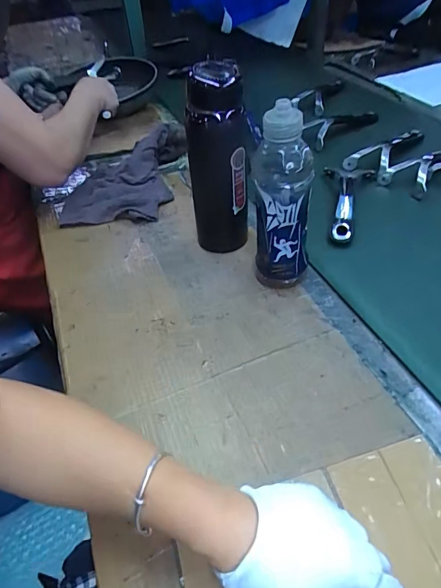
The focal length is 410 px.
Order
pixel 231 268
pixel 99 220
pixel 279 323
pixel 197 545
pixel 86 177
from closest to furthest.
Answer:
pixel 197 545, pixel 279 323, pixel 231 268, pixel 99 220, pixel 86 177

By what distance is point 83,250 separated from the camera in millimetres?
651

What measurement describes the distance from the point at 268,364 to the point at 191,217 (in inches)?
12.02

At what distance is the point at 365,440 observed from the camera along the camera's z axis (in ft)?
1.301

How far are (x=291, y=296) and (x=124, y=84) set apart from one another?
76.4cm

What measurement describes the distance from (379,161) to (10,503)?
1001 mm

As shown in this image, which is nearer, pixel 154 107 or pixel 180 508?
pixel 180 508

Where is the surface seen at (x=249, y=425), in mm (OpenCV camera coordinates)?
(30, 133, 421)

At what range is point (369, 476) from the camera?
37.2 cm

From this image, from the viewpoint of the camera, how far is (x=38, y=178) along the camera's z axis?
2.236 feet

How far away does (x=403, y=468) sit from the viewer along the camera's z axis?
14.73 inches

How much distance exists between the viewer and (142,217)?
0.687m

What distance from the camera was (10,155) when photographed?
65.2 centimetres

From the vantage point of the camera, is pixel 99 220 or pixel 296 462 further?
pixel 99 220

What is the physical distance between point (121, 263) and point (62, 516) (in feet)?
1.827

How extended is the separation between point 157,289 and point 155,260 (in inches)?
2.33

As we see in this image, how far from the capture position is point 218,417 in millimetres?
428

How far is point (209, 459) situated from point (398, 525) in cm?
16.9

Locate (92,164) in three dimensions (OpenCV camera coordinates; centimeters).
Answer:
(-25.4, -25.7, 82.4)

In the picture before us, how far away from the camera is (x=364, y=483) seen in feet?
1.209

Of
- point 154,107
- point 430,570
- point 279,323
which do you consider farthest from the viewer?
point 154,107

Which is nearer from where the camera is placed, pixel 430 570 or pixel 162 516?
pixel 162 516

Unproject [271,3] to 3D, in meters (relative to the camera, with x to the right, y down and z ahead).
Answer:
(0.143, -0.816, 1.165)
